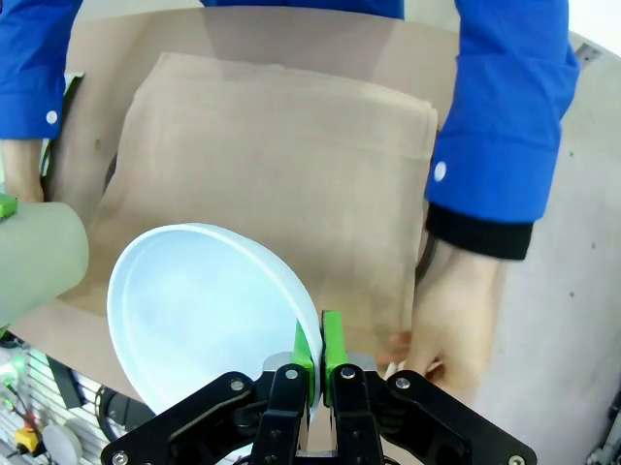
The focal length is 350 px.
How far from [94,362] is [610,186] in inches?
74.66

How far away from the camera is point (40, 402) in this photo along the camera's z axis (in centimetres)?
60.7

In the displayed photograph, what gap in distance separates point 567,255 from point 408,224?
1264 mm

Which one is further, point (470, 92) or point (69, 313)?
point (69, 313)

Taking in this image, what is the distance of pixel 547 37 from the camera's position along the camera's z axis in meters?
0.186

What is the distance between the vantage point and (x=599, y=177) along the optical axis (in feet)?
3.946

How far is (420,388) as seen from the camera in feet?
0.329

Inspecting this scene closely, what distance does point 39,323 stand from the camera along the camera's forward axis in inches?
17.82

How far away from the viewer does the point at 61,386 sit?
584mm

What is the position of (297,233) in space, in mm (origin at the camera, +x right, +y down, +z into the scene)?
(-21, -7, 406)

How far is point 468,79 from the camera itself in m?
0.225

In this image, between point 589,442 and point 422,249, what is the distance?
1771mm

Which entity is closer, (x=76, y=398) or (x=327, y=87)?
(x=327, y=87)

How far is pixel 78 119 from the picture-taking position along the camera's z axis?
0.456 metres

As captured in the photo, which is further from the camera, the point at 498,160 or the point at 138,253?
the point at 498,160

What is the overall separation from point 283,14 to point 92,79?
328 mm

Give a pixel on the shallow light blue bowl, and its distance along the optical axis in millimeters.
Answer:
(209, 310), 163 millimeters

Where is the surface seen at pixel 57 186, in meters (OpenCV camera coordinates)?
(-0.413, -0.085, 0.455)
